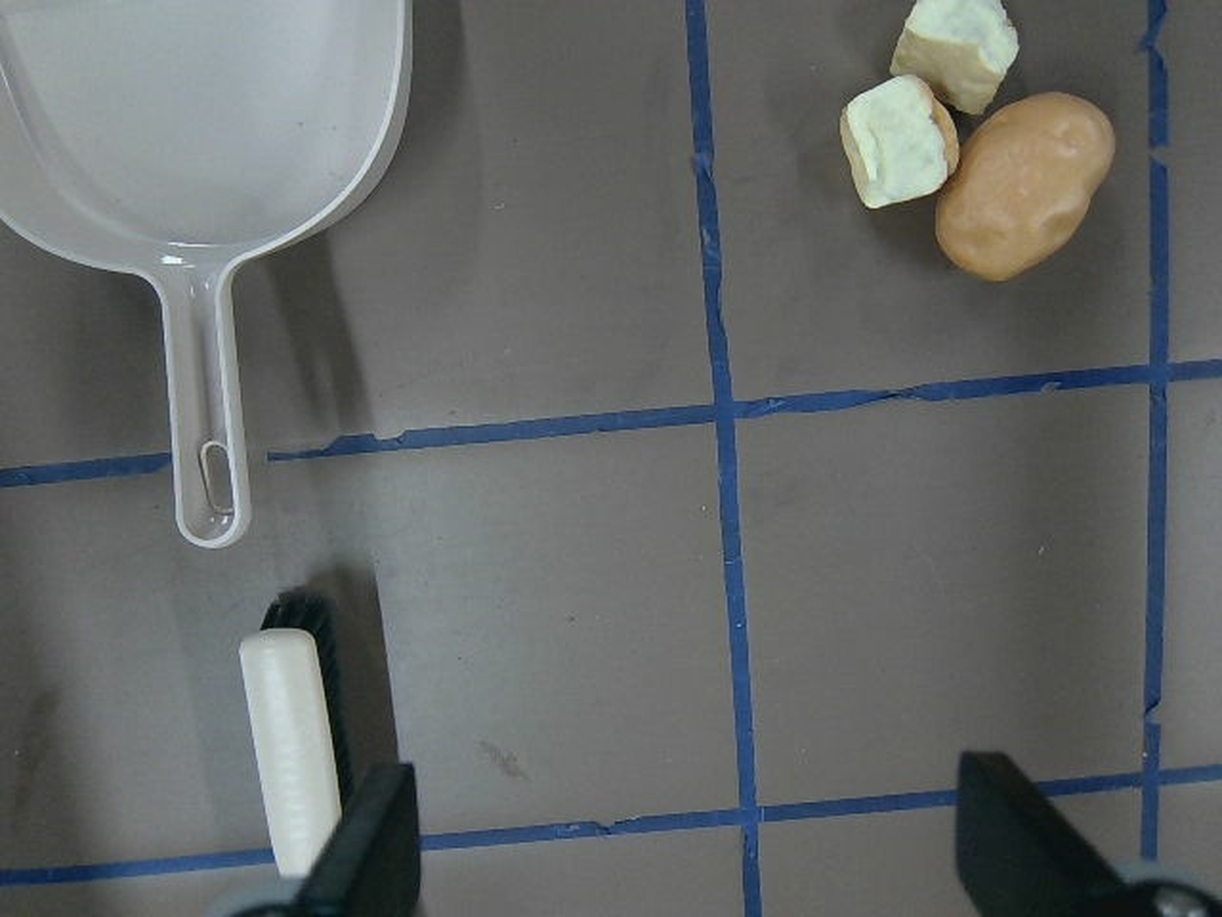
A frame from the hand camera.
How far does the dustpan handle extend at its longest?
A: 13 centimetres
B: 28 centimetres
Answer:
A
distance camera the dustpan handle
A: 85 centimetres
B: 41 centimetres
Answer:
B
